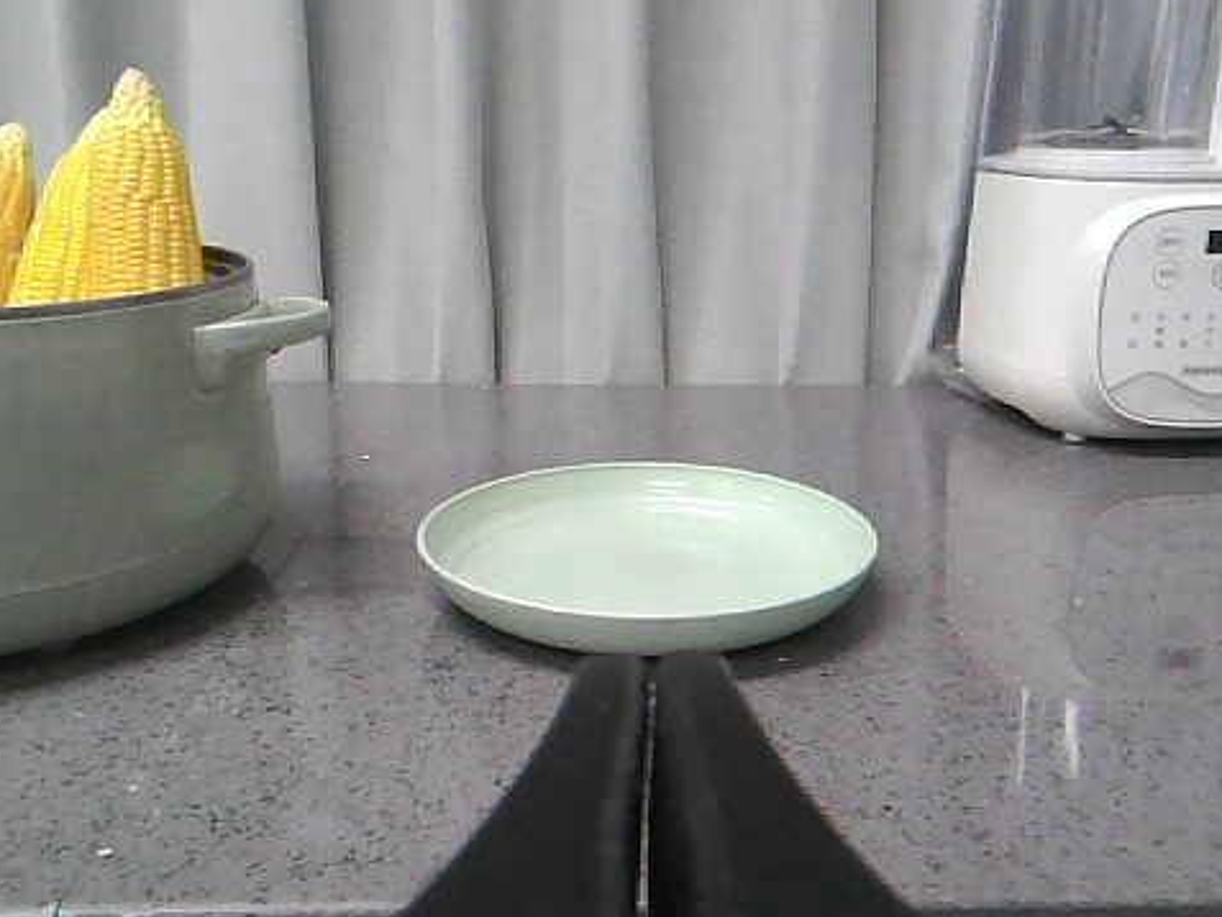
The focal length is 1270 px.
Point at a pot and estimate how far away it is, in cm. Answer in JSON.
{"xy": [55, 470], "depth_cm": 44.2}
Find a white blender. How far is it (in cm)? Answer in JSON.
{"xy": [1154, 247], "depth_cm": 73.4}
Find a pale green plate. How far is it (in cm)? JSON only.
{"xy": [608, 559], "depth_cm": 57.0}
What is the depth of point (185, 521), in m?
0.48
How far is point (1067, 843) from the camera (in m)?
0.37
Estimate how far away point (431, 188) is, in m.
0.92
